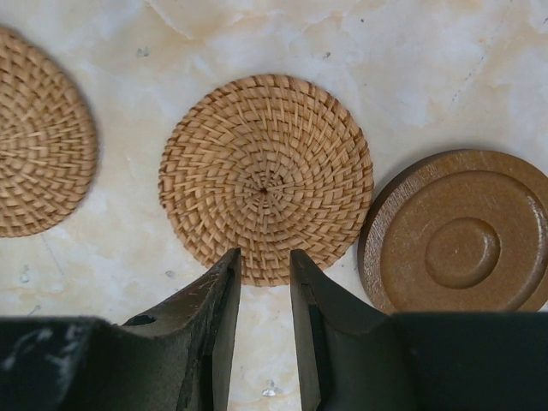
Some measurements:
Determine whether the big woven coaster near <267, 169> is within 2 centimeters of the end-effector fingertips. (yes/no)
no
